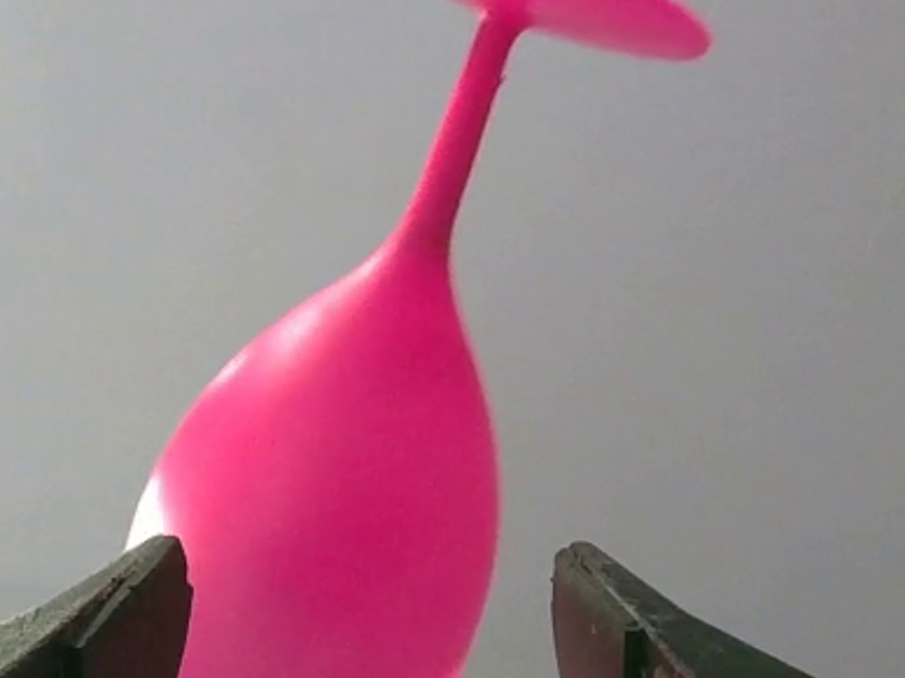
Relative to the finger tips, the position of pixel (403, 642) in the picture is lower.
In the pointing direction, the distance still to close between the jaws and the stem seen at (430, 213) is 3 inches.
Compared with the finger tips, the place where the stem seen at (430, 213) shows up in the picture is higher.
